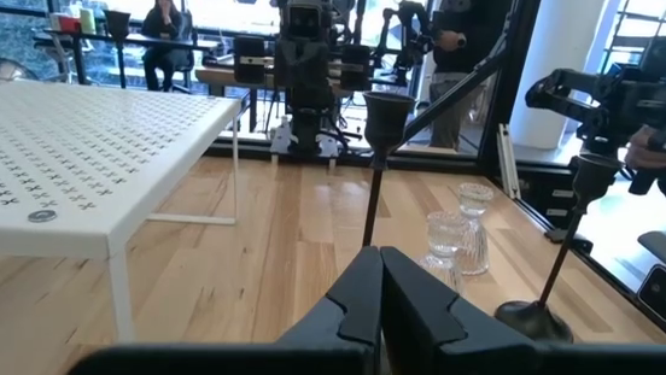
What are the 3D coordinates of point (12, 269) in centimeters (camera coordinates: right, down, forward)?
(-30.8, 7.9, 38.0)

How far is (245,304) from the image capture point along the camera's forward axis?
1.195 ft

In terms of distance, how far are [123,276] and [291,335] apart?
0.152 metres

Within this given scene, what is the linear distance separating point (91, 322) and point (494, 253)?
1.458 ft

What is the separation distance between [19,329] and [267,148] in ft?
1.671

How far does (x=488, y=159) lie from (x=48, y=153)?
0.721 m

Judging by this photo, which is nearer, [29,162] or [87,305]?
[29,162]

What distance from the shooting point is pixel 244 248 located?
1.486ft

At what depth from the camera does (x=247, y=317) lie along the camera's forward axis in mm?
347

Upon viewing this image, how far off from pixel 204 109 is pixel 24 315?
23.6cm

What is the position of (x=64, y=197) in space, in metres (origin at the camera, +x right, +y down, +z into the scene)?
(-0.131, 0.005, 0.194)

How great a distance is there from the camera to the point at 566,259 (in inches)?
19.43

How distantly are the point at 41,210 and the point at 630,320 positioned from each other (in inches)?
19.86

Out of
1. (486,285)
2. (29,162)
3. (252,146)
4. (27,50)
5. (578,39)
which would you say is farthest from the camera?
(27,50)

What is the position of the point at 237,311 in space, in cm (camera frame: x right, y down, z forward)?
(-8.7, 11.3, 35.3)

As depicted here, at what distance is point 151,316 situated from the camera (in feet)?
1.111

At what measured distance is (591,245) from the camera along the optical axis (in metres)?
0.536

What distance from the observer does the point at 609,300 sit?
1.368ft

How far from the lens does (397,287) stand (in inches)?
3.11

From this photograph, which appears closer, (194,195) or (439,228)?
(439,228)

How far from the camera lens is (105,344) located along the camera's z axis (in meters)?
0.304

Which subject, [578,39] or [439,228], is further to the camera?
[578,39]

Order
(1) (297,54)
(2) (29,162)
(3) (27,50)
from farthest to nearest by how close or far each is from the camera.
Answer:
(3) (27,50) > (1) (297,54) > (2) (29,162)
